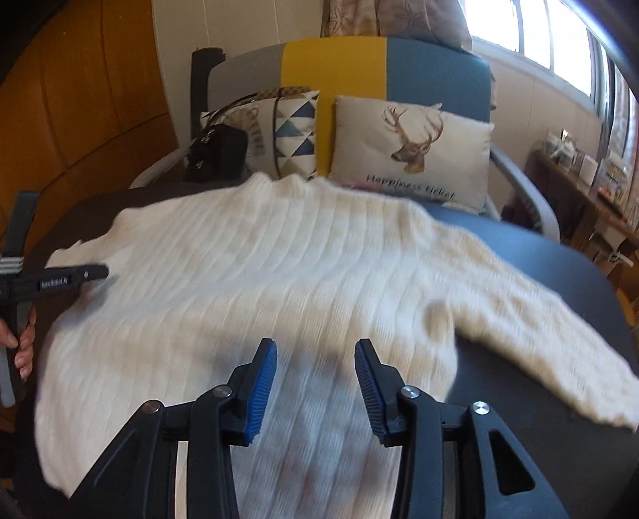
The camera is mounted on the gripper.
Relative to the camera, point <276, 251> sits at a depth of 9.5 in.
Looking through the camera, point <313, 329> is about 6.0 in away.
Point <249, 371> is at a depth of 3.6 in.
Looking through the camera, point <217, 210> is about 12.0 in away.
Of point <267, 240> and point <314, 389>, the camera is closer to point <314, 389>.
